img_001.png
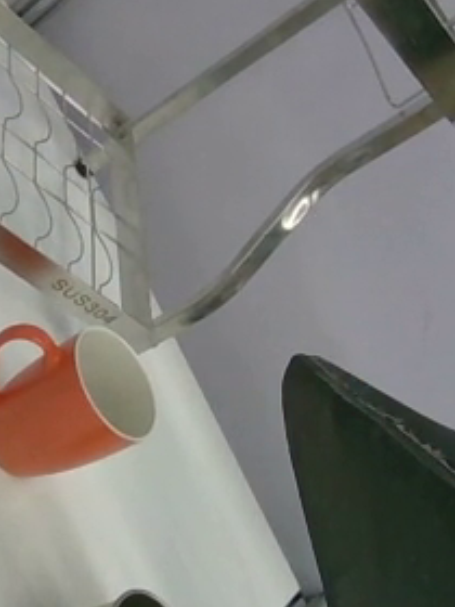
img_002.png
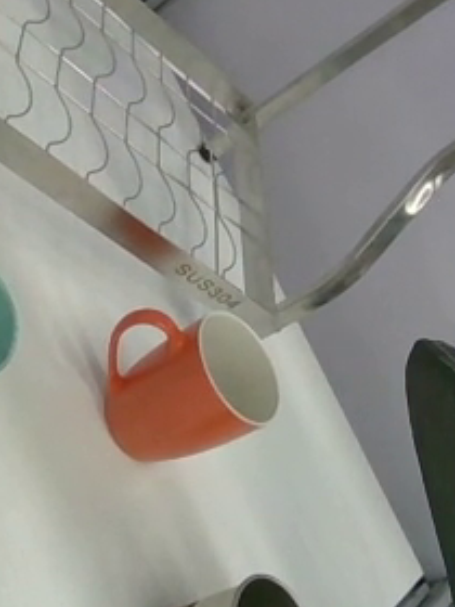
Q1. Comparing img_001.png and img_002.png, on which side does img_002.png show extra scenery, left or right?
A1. Left

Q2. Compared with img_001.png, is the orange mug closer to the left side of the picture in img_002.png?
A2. No

